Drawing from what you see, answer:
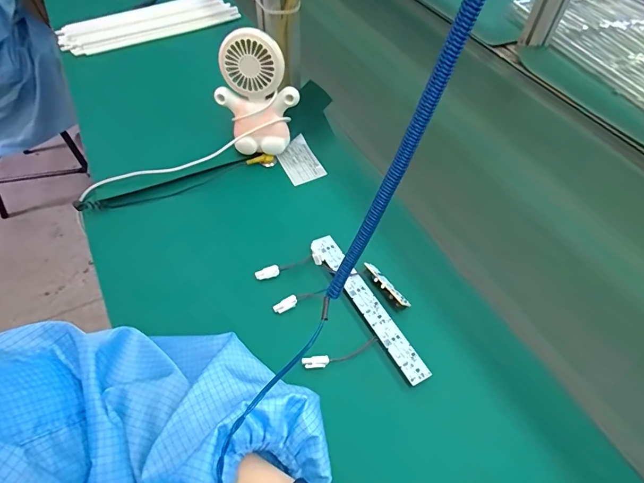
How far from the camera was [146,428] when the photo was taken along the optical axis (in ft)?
1.024

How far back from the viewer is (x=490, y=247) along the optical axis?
1.700 feet

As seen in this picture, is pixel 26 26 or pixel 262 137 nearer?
pixel 262 137

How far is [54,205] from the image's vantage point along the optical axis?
64.65 inches

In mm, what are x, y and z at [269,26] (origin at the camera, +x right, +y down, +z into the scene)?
(-63, -262, 495)

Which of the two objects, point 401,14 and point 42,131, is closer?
point 401,14

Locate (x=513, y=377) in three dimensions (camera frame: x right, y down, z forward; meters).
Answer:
(0.228, 0.161, 0.482)

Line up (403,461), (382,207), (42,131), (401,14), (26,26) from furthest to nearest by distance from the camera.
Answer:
(42,131) > (26,26) > (401,14) > (403,461) > (382,207)

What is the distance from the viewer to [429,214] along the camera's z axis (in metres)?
0.523

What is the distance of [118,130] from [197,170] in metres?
0.565

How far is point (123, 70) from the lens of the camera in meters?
0.837

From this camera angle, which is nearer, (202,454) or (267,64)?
(202,454)

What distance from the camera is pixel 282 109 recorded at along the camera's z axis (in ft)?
1.779

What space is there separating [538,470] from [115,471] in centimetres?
41.2

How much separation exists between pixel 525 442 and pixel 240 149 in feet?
1.630

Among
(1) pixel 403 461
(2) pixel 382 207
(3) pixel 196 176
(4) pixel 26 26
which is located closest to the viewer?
(2) pixel 382 207

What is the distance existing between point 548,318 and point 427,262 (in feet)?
0.505

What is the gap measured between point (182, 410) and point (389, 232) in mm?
321

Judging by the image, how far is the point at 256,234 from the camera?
0.575 m

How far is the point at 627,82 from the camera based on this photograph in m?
0.714

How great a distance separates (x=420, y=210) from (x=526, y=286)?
0.159 m

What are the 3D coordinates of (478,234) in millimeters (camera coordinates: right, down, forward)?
(201, -9, 521)

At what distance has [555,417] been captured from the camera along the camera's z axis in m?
0.447
